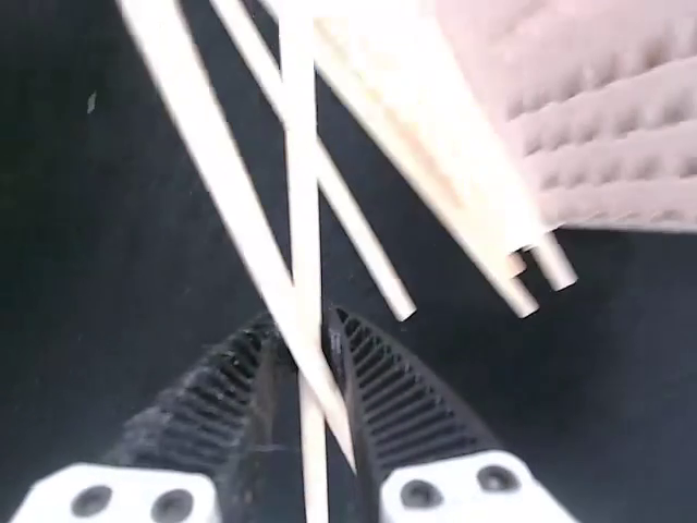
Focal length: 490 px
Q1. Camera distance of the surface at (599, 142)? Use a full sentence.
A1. The range from the camera to the surface at (599, 142) is 16.0 centimetres.

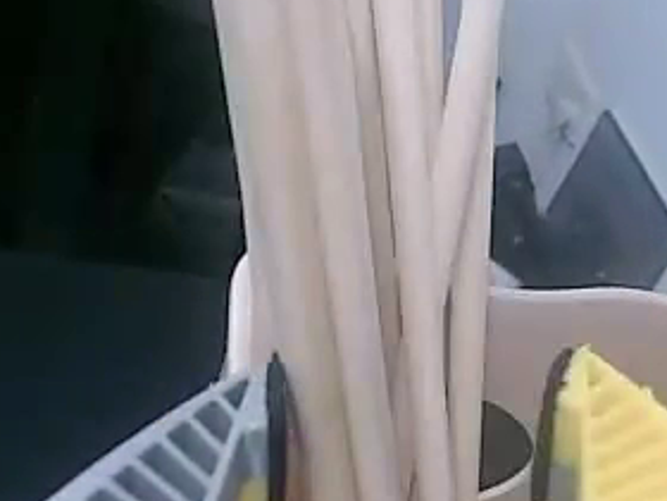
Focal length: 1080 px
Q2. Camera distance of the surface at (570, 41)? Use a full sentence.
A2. The range from the camera to the surface at (570, 41) is 114.2 centimetres.

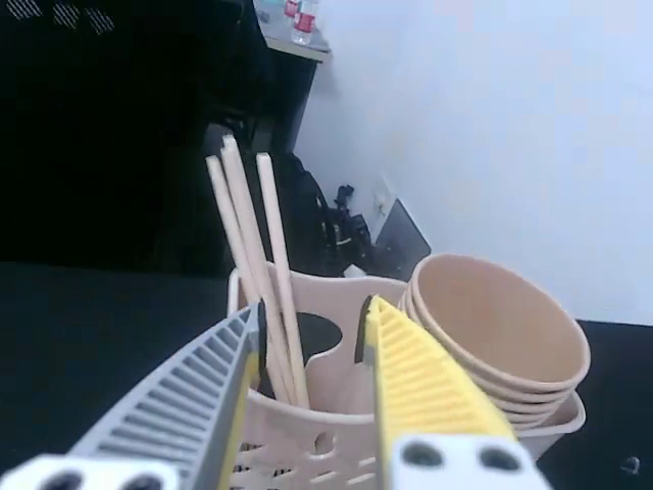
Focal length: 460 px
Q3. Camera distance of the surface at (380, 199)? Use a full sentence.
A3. The range from the camera to the surface at (380, 199) is 130.3 centimetres.

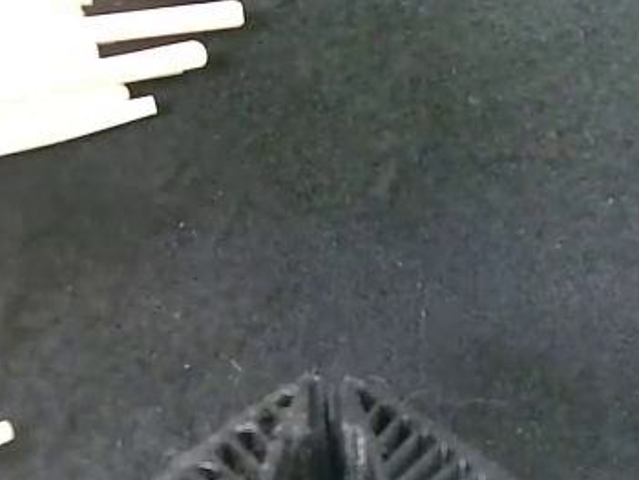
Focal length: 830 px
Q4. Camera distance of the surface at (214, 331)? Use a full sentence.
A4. The range from the camera to the surface at (214, 331) is 17.9 centimetres.

